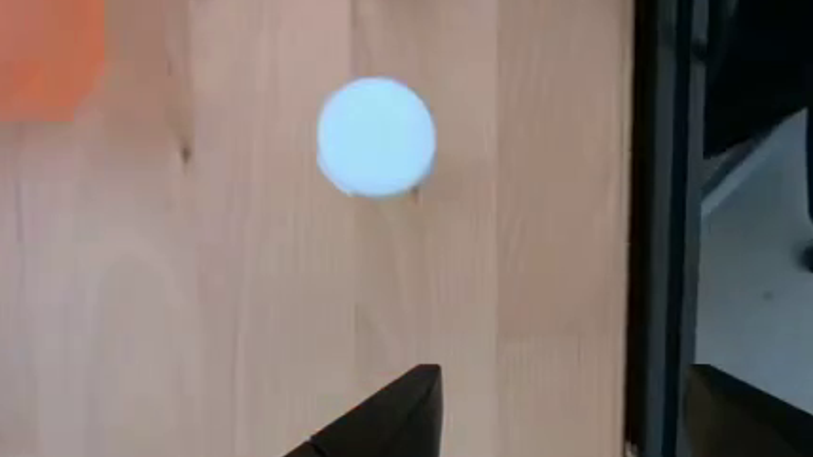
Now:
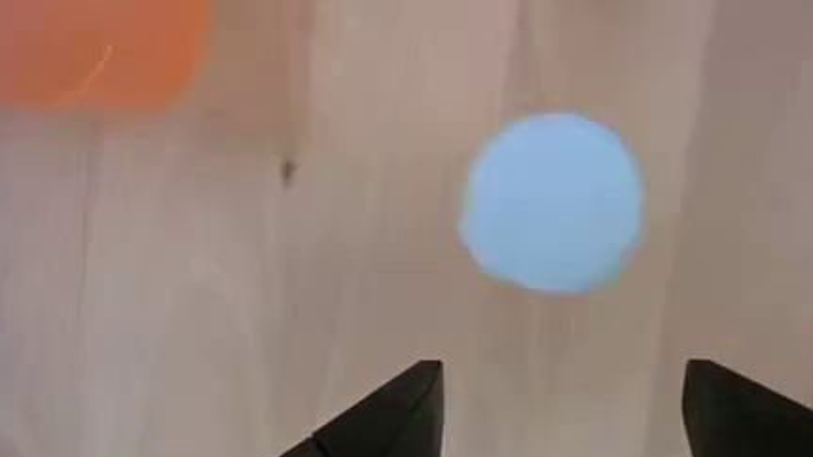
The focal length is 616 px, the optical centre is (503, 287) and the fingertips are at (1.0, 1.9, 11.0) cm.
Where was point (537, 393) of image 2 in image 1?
[413, 336]
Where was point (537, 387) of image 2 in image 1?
[412, 331]
